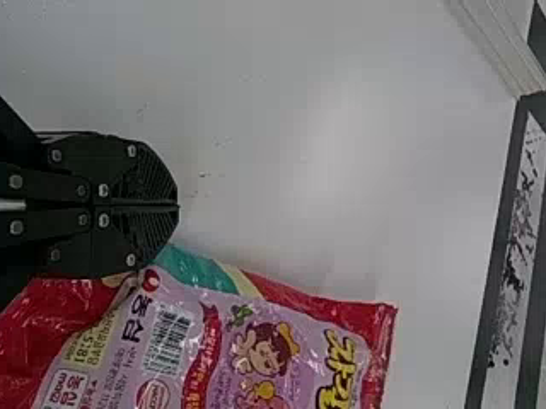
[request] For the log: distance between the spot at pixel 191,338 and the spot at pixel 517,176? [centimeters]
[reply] around 257.9 centimetres
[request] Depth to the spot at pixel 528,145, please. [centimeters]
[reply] around 232.1 centimetres
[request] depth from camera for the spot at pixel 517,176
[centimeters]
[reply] around 221.8 centimetres
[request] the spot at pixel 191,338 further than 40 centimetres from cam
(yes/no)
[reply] no
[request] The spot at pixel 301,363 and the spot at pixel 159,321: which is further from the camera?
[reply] the spot at pixel 301,363
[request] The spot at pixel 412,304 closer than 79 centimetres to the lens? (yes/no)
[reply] yes
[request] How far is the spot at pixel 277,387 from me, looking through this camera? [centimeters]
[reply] around 19.4 centimetres
